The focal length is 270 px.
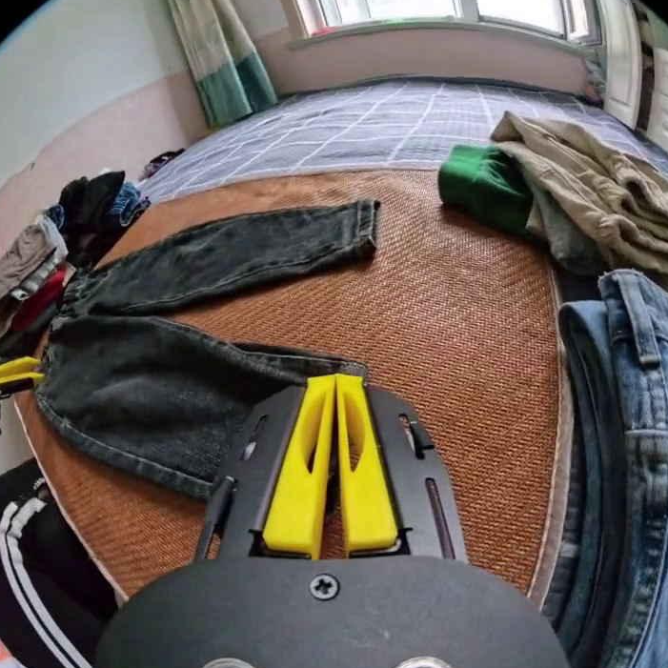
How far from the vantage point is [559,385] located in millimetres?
162

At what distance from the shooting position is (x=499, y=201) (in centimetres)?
25.9

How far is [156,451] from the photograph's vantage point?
21.3 centimetres

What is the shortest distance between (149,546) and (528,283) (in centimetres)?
44.8

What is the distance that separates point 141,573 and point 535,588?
33.2cm

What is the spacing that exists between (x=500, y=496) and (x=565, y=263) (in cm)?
22.8

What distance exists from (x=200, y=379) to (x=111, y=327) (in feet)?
0.716

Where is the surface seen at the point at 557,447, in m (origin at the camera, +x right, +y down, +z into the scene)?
(0.161, 0.073, 0.137)

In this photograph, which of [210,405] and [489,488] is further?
[210,405]

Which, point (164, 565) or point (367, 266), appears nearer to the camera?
point (164, 565)

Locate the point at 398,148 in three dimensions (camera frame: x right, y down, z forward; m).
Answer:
(0.129, -0.396, 0.489)

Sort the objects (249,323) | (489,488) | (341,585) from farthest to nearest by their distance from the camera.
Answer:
(249,323) > (489,488) > (341,585)

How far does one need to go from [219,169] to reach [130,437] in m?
0.787

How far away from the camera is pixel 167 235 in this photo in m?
0.508

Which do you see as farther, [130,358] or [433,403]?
[130,358]

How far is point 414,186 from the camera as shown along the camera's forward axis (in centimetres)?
37.3

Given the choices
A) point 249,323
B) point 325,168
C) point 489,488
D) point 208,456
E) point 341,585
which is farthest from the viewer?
point 325,168

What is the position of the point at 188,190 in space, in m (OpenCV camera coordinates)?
(-0.418, -0.432, 0.668)

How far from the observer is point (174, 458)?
204mm

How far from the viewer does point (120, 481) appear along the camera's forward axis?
205mm

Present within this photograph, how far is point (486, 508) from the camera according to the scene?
132mm

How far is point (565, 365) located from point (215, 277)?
403 millimetres

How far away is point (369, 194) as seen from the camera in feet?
1.269
